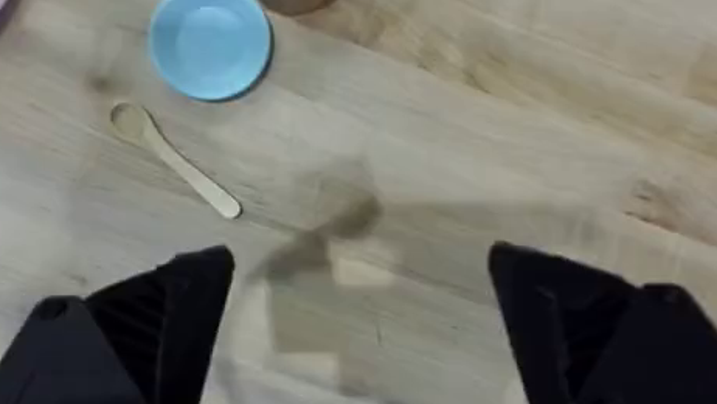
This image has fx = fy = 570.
how far away is the spot at pixel (387,89) from the camera in this shot
Use inches. Answer in JSON.
Answer:
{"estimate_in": 15.4}
Find the distance between the spot at pixel (452,341) and the camera. Use inches. Answer in JSON.
Answer:
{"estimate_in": 15.2}
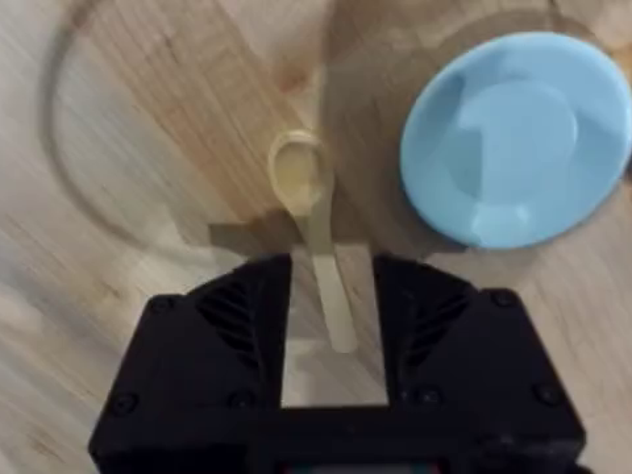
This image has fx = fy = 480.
how far away is the spot at pixel (80,124) from the camera in this shot
Use inches. Answer in JSON.
Answer:
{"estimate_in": 7.2}
Find the distance between the spot at pixel (236,435) and the camera. Use inches. Answer in JSON.
Answer:
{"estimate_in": 4.0}
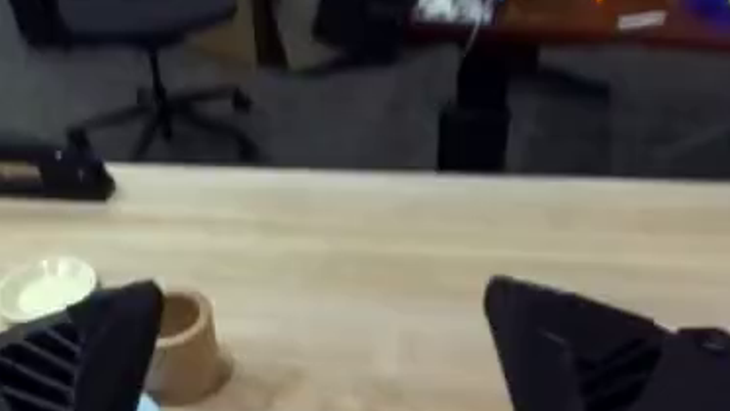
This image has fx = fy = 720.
how far away is the spot at pixel (345,325) from the camera in this shot
Use inches. Answer in JSON.
Answer:
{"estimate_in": 21.3}
Find the distance between the spot at pixel (592,81) and the camera. Use inches. Answer in JSON.
Answer:
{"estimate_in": 116.8}
